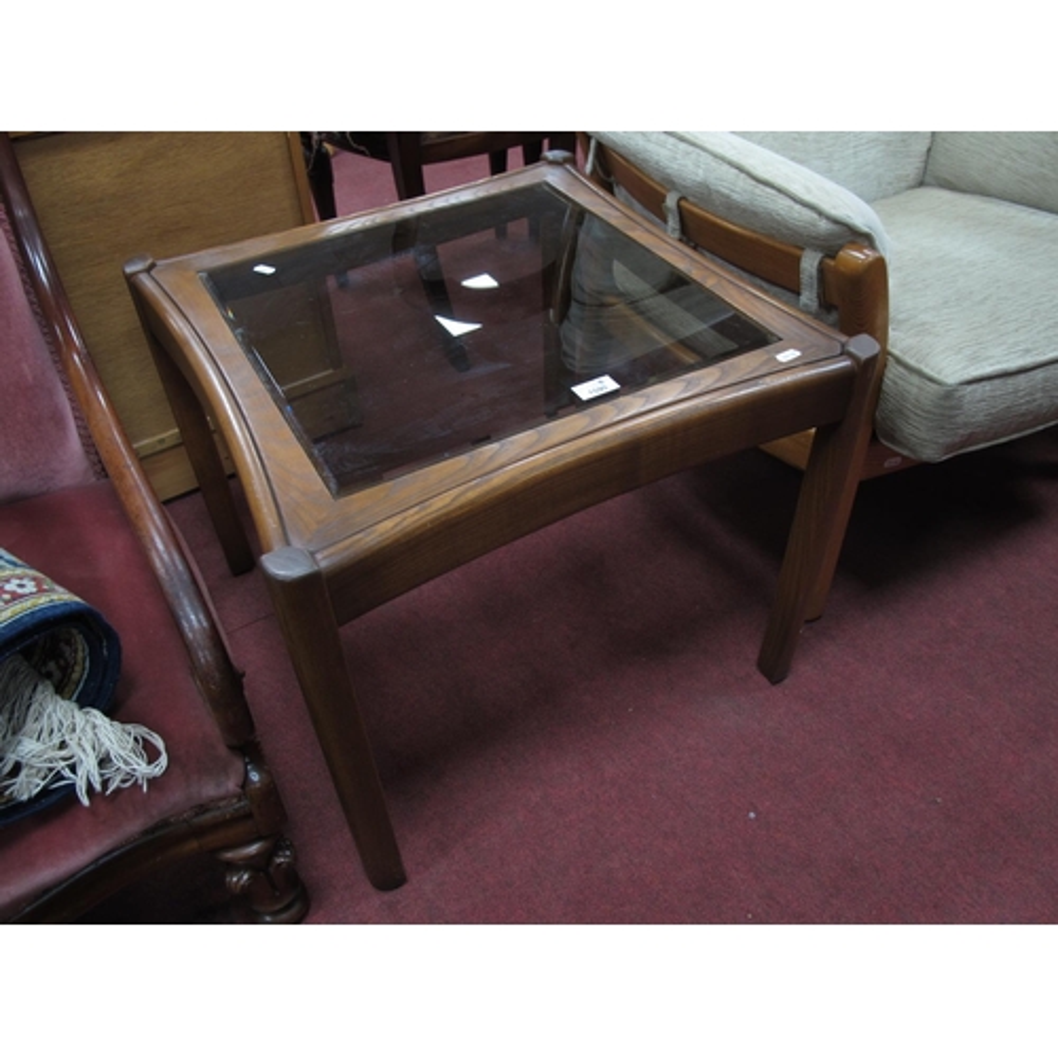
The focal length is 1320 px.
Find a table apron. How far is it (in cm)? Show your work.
Location: (570, 481)
Endpoints: (329, 578), (853, 371)
Apparent span = √((853 - 329)² + (578 - 371)²) = 563 px
Actual span ≈ 51.5 cm
Distance = focal length · actual span / apparent span = 1320 · 51.5 / 563 = 120.7 cm
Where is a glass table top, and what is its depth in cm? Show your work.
Location: (464, 329)
Endpoints: (244, 350), (769, 333)
Apparent span = √((769 - 244)² + (350 - 333)²) = 525 px
Actual span ≈ 56.3 cm
Distance = focal length · actual span / apparent span = 1320 · 56.3 / 525 = 141.6 cm
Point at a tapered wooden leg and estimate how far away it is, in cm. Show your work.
Location: (822, 517)
Endpoints: (775, 682), (872, 339)
Apparent span = √((872 - 775)² + (682 - 339)²) = 356 px
Actual span ≈ 38.5 cm
Distance = focal length · actual span / apparent span = 1320 · 38.5 / 356 = 142.8 cm
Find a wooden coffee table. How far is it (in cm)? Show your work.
Location: (477, 407)
Endpoints: (185, 439), (877, 356)
Apparent span = √((877 - 185)² + (439 - 356)²) = 697 px
Actual span ≈ 70.2 cm
Distance = focal length · actual span / apparent span = 1320 · 70.2 / 697 = 132.9 cm
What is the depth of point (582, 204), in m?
1.56
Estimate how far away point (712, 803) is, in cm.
145.9
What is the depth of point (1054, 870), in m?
1.39
